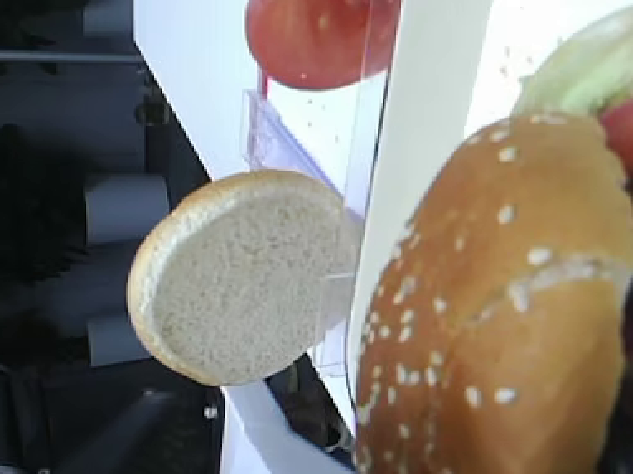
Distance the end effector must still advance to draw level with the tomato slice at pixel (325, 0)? Close to 151 mm.
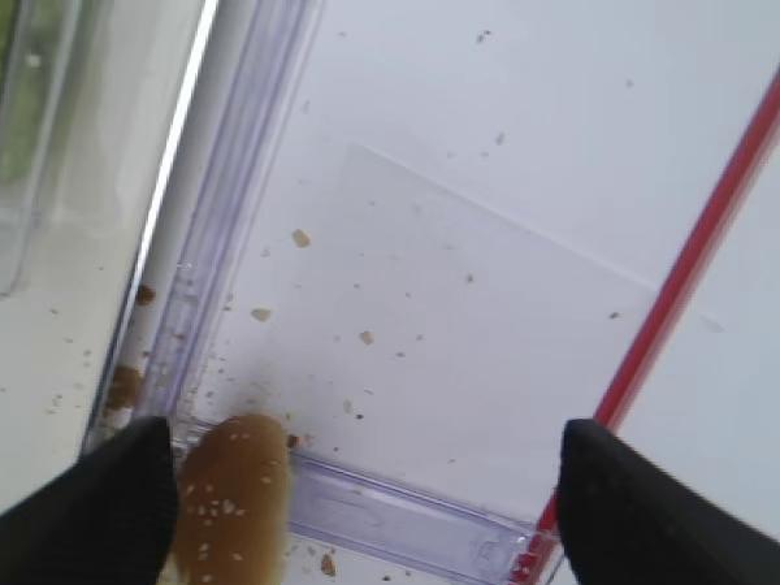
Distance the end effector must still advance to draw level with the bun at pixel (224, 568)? Close to 39 mm.
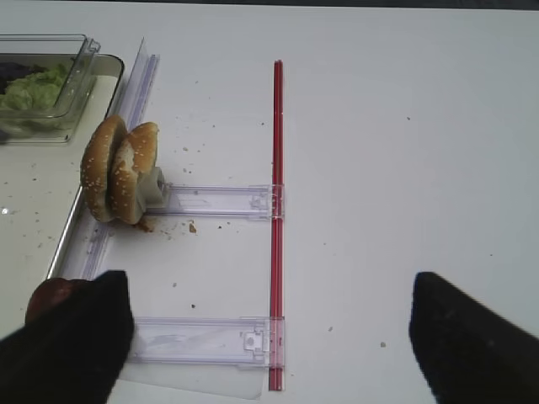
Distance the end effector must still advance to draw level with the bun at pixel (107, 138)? Close to 224 mm.
